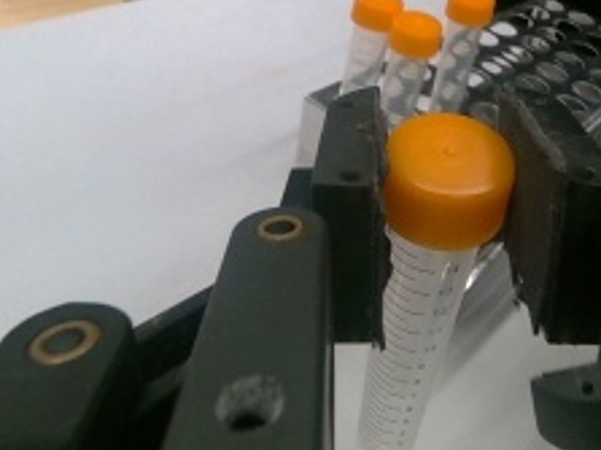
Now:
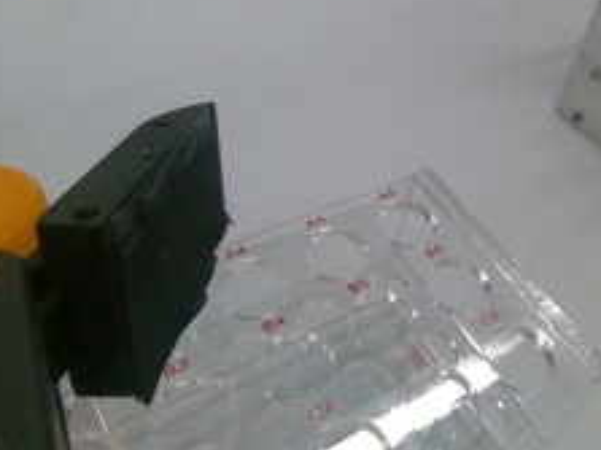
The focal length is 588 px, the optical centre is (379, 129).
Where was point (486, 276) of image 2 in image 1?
out of view
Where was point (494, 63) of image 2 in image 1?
[230, 155]
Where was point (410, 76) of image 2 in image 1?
[123, 190]
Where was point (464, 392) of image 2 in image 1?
out of view
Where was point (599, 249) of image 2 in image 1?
hidden
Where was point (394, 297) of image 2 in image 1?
out of view
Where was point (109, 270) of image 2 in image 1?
on the gripper
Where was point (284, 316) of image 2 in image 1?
out of view
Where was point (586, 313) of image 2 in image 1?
out of view
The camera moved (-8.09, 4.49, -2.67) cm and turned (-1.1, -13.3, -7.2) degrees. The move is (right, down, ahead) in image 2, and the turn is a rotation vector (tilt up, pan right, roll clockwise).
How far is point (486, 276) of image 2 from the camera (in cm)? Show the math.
Same point in image 1: out of view, so can't triangulate
Depth by eye ~ 16.1 cm
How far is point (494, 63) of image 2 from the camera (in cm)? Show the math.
Same point in image 1: (230, 155)
Lens distortion: small
Corrected for the turn = (230, 155) rotated by (1.1, 13.3, 7.2) degrees = (368, 133)
Disparity in x = 368 - 494 = -126 px
Pixels from centre = 368 - 379 = -11 px
Depth = (focal length * move right - pixels from centre * move ahead) / disparity = (588 * (-8.09) - (-11) * (-2.67)) / (-126) = (-4756.92 - 29.37) / (-126) = -4786.29 / (-126) = 38.0 cm
